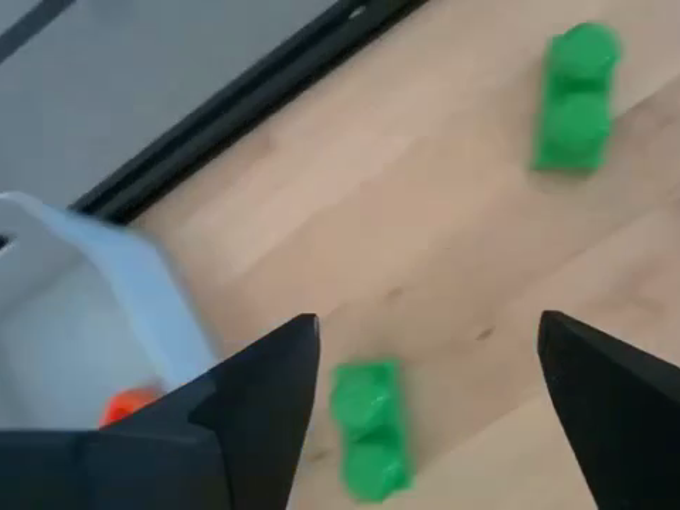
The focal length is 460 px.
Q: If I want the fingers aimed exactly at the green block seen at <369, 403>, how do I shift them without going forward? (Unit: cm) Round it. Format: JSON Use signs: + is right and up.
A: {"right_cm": -2, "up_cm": -8}
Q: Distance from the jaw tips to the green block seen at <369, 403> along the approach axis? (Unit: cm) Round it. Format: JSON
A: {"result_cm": 8}
